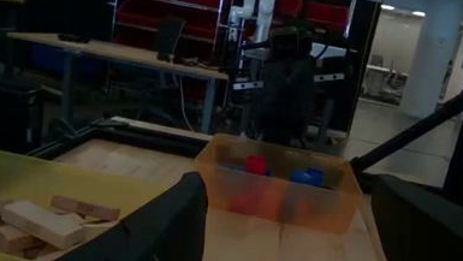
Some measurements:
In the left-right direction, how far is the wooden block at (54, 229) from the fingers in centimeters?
Left by 20.0 cm
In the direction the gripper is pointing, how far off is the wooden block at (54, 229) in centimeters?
20.7 cm
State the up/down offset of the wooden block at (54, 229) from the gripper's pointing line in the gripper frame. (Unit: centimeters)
Down by 15.6 cm
